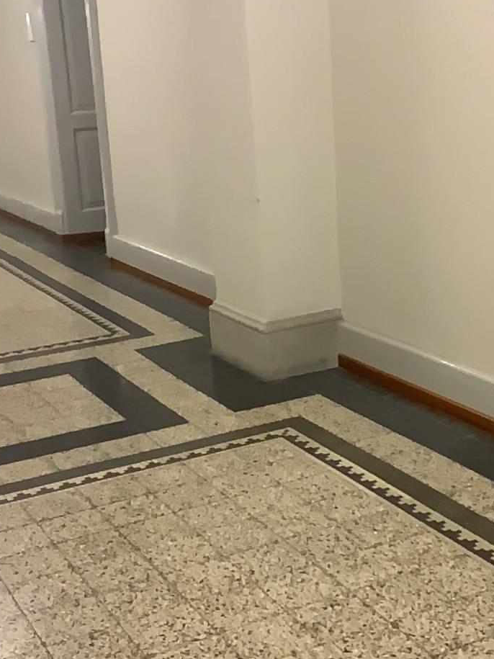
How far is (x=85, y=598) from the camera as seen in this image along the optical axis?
322 centimetres

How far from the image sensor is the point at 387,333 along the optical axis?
16.1ft

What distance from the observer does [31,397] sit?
4.99 metres

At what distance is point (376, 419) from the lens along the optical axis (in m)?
4.46

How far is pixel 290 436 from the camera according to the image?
4370mm

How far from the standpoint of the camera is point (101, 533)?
3.64 meters

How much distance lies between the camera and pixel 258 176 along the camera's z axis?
4863mm

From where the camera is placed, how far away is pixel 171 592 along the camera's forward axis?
127 inches

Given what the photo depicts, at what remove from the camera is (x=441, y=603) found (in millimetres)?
3045
